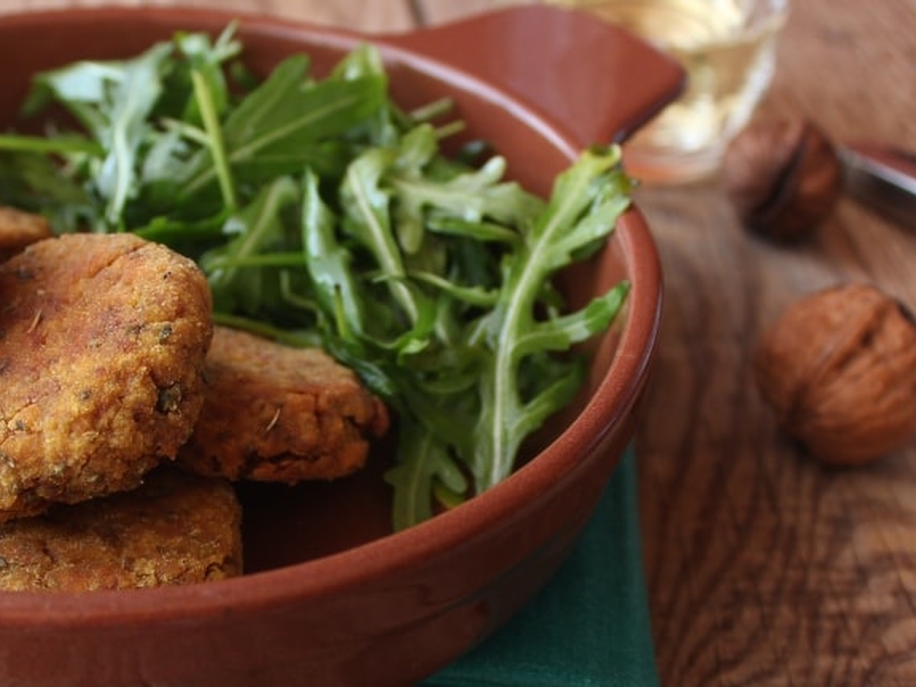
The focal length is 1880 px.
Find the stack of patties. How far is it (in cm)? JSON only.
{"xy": [0, 390], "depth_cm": 34.4}
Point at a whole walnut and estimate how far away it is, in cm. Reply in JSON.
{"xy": [848, 374], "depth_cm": 42.9}
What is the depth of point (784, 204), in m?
0.489
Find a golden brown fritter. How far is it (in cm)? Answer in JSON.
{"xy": [81, 539], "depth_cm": 34.5}
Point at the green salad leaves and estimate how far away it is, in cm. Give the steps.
Location: (329, 231)
Endpoints: (34, 83), (582, 360)
Size in pixels = √((582 - 34)² + (360 - 83)²) = 614 px
Physical size ≈ 13.8 cm
Depth = focal length · physical size / size in pixels = 1880 · 13.8 / 614 = 42.3 cm
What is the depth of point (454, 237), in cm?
43.1
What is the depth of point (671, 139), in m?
0.554
